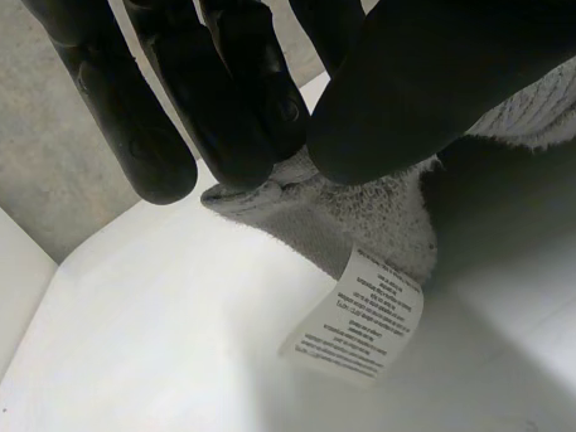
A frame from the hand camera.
In the depth comparison of the surface at (192,396) and the surface at (42,120), the closer one is the surface at (192,396).
In the depth comparison of the surface at (117,258) and the surface at (124,189), the closer one is the surface at (117,258).
In the depth comparison of the surface at (57,402) and the surface at (40,226), the closer one is the surface at (57,402).
The camera sees the surface at (56,83) at a depth of 59.7 cm.
The surface at (117,258) lies at a distance from the surface at (192,396) of about 29.2 cm.
Taking depth into account, the surface at (57,402) and the surface at (56,83) are 40.7 cm apart.
